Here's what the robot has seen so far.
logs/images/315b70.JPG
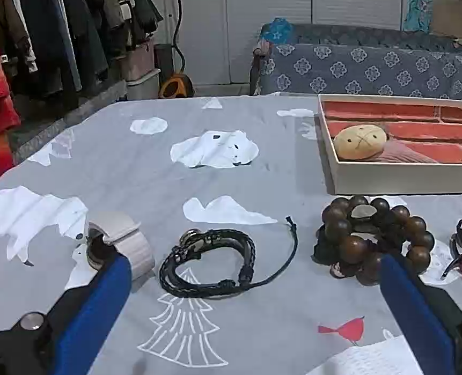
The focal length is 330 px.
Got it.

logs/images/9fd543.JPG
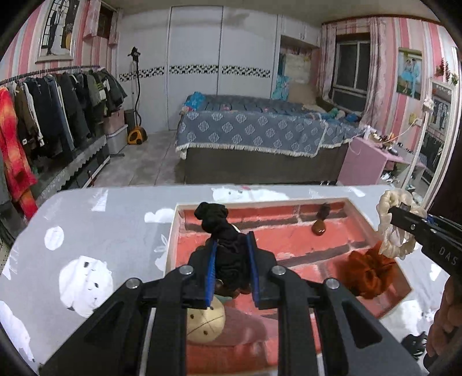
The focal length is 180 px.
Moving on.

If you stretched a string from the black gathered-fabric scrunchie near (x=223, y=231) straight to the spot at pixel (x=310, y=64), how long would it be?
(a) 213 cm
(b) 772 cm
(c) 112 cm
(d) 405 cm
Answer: (d)
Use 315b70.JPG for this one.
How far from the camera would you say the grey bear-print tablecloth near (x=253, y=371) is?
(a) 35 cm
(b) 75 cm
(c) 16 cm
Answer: (c)
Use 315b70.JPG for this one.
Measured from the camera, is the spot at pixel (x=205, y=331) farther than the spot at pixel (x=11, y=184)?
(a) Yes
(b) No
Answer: (b)
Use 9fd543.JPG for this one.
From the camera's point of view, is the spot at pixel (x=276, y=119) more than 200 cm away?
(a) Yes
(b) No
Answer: (b)
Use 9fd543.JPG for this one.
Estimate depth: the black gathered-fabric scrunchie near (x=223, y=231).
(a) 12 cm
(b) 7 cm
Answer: (a)
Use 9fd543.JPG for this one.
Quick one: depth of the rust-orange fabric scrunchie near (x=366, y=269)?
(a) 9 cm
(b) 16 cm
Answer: (b)
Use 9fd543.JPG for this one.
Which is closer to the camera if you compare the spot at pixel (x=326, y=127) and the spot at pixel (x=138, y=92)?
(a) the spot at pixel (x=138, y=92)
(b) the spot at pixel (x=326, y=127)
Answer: (b)
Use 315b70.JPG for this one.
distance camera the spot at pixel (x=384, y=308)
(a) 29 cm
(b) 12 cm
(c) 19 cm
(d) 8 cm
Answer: (c)
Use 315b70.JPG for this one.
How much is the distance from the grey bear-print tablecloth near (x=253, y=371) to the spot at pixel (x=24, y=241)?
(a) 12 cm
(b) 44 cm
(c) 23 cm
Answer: (c)
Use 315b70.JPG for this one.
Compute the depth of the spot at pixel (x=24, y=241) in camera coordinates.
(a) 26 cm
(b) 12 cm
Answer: (a)
